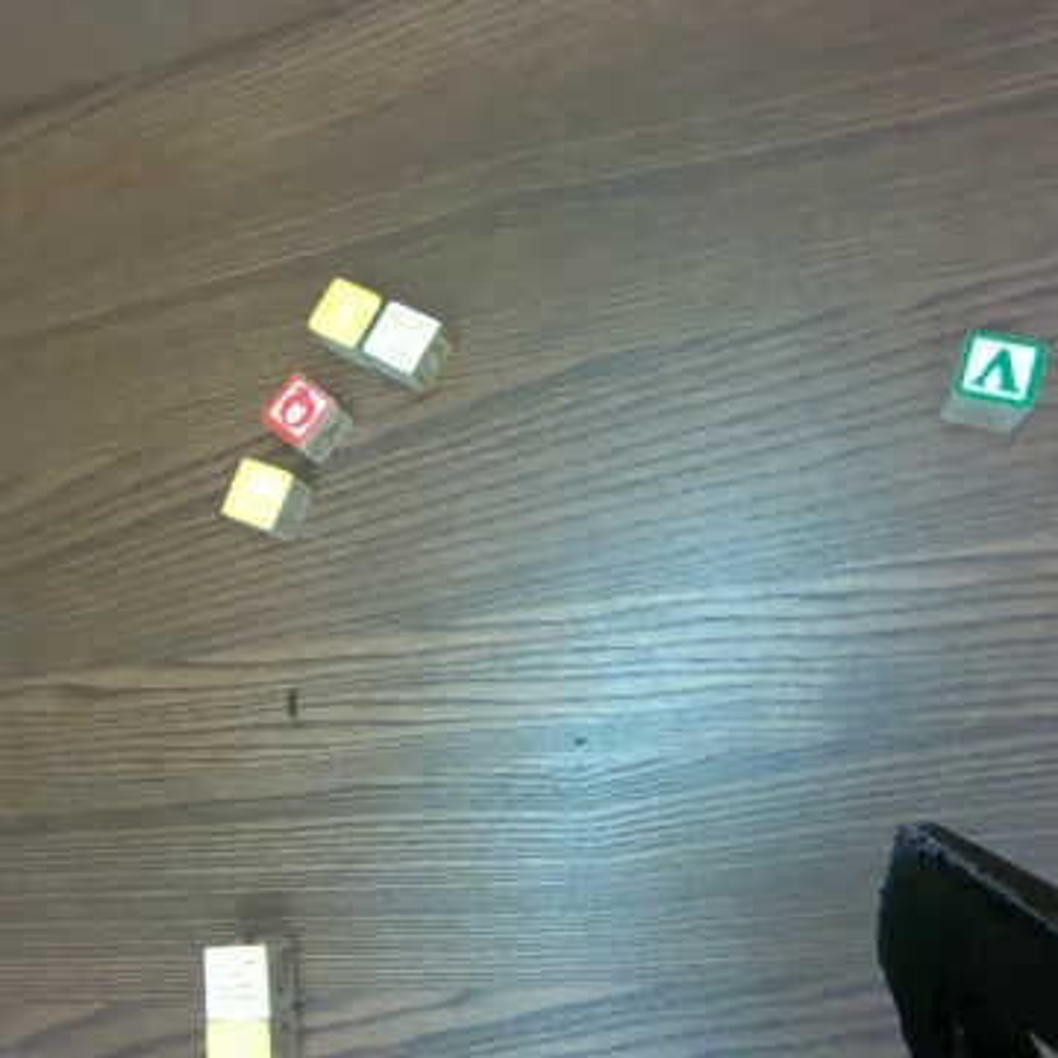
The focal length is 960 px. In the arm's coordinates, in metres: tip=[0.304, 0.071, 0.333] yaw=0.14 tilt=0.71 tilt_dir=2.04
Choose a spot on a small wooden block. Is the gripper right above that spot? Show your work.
Small wooden block: at (268, 498)
Going straight down, the gripper lands at: (632, 785)
Gap right in the image ≈ -0.166 m
Gap up in the image ≈ 0.135 m
Image right, in the arm's axes = (cos(yaw), sin(yaw)) = (cos(0.14), sin(0.14)) = (0.990, 0.140)
Image up, in the arm's axes = (-sin(yaw), cos(yaw)) = (-0.140, 0.990)
Move = gap right * image right + gap up * image up = -0.166 * (0.990, 0.140) + 0.135 * (-0.140, 0.990) = (-0.183, 0.110) m
Target = tip + move = (0.304, 0.071) + (-0.183, 0.110) = (0.121, 0.181) m
Length of the move = sqrt((-0.183)^2 + 0.110^2) = 0.214 m
Lined up (within 0.02 m)? 0.214 >= 0.02, so no
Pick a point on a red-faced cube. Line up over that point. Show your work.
Red-faced cube: at (310, 421)
Going straight down, the gripper lands at: (632, 785)
Gap right in the image ≈ -0.145 m
Gap up in the image ≈ 0.173 m
Image right, in the arm's axes = (cos(yaw), sin(yaw)) = (cos(0.14), sin(0.14)) = (0.990, 0.140)
Image up, in the arm's axes = (-sin(yaw), cos(yaw)) = (-0.140, 0.990)
Move = gap right * image right + gap up * image up = -0.145 * (0.990, 0.140) + 0.173 * (-0.140, 0.990) = (-0.168, 0.151) m
Target = tip + move = (0.304, 0.071) + (-0.168, 0.151) = (0.136, 0.222) m
Length of the move = sqrt((-0.168)^2 + 0.151^2) = 0.226 m
Lined up before moving (within 0.02 m)? 0.226 >= 0.02, so no
